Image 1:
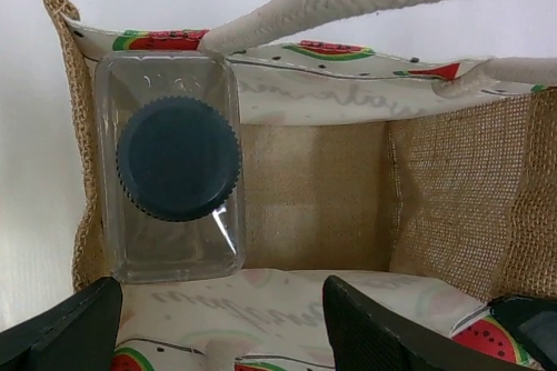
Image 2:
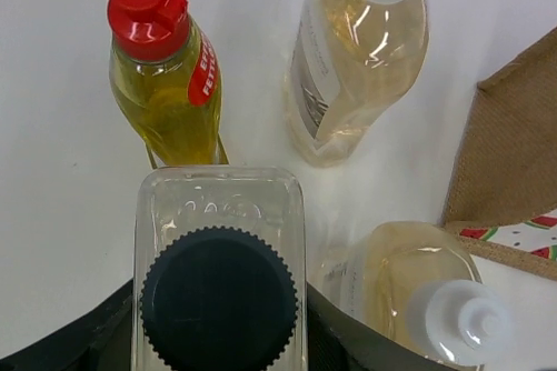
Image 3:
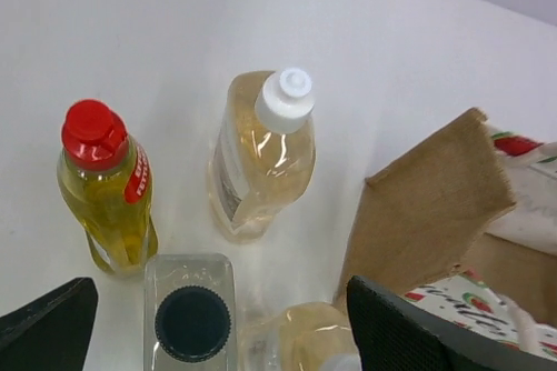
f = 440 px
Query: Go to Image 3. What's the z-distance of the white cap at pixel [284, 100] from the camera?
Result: about 232 mm
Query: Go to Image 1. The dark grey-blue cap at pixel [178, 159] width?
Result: about 35 mm
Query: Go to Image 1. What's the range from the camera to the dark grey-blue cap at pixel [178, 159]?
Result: about 121 mm
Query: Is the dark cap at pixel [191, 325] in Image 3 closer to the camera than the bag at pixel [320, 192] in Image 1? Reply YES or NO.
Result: YES
